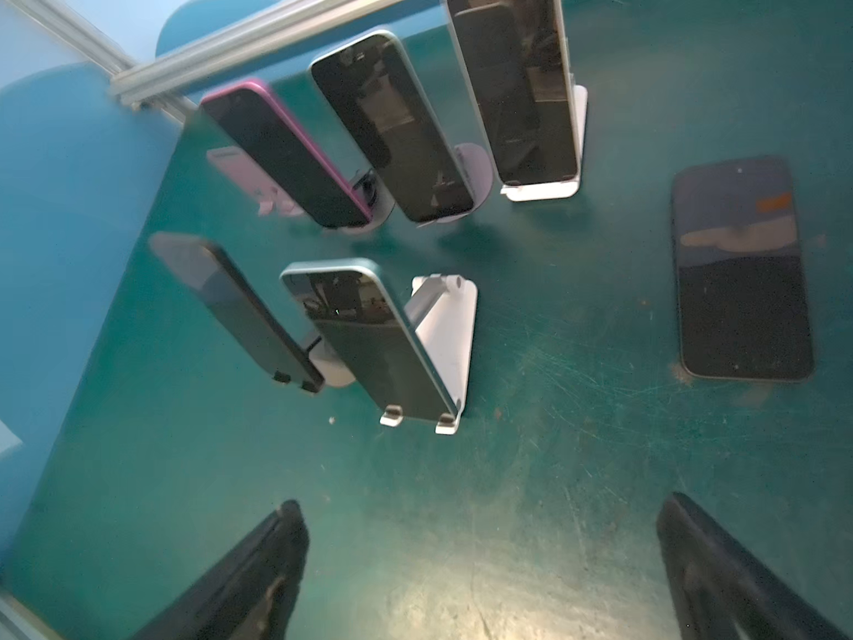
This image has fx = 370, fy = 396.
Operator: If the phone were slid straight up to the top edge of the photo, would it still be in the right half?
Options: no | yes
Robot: yes
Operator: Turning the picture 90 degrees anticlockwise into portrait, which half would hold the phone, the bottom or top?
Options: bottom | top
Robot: top
